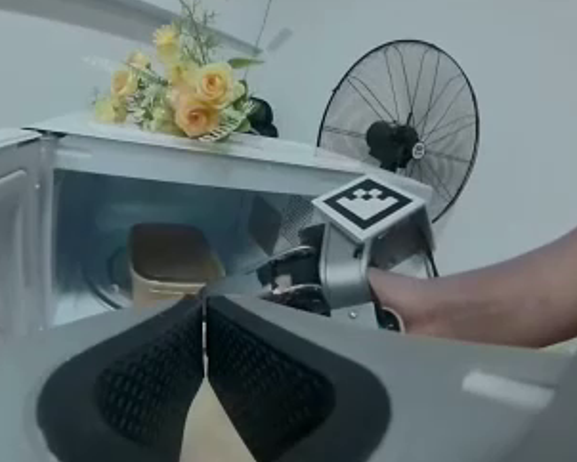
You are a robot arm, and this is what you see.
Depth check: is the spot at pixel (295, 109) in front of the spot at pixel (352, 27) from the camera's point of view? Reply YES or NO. NO.
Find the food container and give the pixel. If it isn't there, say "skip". (165, 264)
